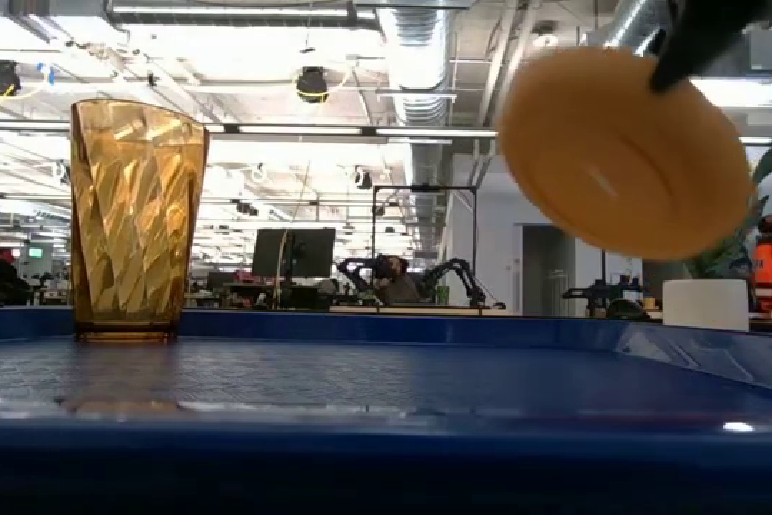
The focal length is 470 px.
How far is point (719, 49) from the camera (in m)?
0.33
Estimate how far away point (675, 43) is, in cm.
31.6
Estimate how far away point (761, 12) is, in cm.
29.8
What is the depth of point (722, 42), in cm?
30.8
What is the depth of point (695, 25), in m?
0.31
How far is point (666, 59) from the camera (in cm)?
31.9
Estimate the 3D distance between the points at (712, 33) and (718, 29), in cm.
0.4
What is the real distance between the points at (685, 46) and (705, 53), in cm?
1.4
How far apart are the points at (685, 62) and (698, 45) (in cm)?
1.2
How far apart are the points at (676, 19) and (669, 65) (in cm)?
4.6
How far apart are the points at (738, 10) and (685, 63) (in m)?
0.04
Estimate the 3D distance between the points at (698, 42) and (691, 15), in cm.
1.8
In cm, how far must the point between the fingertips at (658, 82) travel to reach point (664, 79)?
0.5
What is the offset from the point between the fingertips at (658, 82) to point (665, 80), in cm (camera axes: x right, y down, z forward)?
0.2, 0.1, -0.5
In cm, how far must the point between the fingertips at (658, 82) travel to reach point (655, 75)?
0.6
